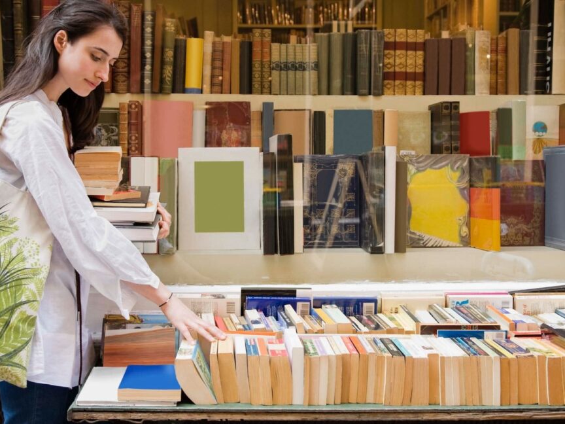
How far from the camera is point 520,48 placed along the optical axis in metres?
3.02

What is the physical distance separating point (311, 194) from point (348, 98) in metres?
0.44

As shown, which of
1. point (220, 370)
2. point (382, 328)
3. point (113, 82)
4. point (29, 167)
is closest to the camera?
point (29, 167)

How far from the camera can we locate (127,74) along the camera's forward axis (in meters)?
2.91

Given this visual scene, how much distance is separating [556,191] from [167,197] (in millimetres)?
1672

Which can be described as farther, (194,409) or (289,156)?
(289,156)

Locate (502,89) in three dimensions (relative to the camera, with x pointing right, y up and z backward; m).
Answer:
(0.95, 0.53, -3.02)

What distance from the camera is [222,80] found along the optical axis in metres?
2.94

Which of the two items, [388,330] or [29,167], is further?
[388,330]

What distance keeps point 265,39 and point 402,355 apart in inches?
59.0

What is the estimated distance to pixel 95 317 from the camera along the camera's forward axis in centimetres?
273

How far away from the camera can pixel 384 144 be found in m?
3.00

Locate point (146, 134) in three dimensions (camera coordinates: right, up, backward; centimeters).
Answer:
(-58, 33, -293)

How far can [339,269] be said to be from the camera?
302 centimetres

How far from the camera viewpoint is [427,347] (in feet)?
6.89

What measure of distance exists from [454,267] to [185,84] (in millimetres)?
1399

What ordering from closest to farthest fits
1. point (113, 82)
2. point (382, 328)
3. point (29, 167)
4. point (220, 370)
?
point (29, 167) → point (220, 370) → point (382, 328) → point (113, 82)

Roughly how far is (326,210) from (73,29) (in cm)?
149

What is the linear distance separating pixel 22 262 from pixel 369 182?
5.49ft

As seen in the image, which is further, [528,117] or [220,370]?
[528,117]

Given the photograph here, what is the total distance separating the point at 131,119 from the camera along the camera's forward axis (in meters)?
2.92

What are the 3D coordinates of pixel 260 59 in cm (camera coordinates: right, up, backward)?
(-9, 64, -291)

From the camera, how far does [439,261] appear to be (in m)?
3.05
